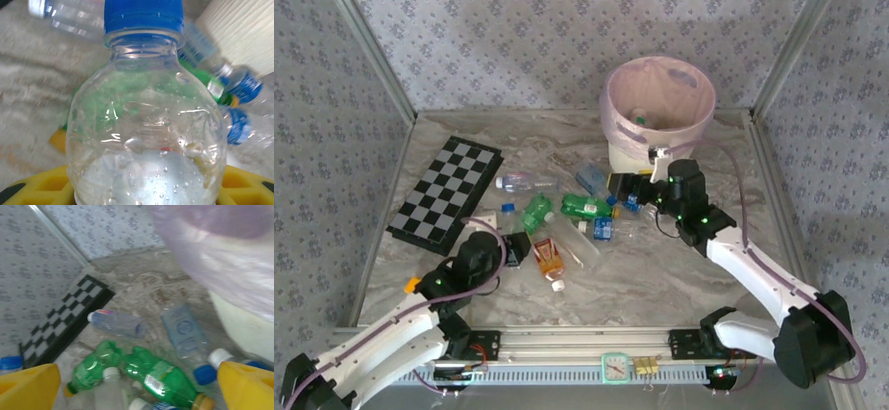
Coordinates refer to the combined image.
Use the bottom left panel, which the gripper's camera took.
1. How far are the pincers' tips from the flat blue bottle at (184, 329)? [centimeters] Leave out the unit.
20.9
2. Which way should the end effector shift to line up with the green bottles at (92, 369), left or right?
left
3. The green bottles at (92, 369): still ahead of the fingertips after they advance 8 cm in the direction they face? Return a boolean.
True
